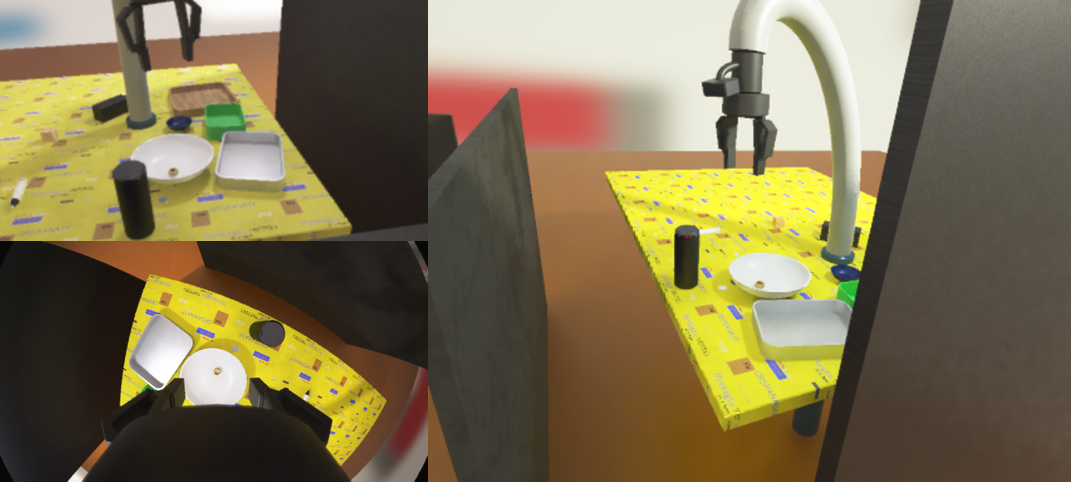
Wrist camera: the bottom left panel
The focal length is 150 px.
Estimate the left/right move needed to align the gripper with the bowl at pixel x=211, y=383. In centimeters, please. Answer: About 1.5 cm left, I think.
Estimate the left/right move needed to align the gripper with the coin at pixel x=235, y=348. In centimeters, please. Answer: About 5.1 cm right, I think.
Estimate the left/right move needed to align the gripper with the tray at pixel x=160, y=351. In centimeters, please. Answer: About 16.8 cm left, I think.
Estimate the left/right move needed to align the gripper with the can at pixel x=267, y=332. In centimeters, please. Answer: About 9.7 cm right, I think.
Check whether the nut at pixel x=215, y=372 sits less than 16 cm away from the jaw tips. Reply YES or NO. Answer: NO
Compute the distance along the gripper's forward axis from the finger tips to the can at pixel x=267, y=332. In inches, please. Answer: That'd be 5.2 in.
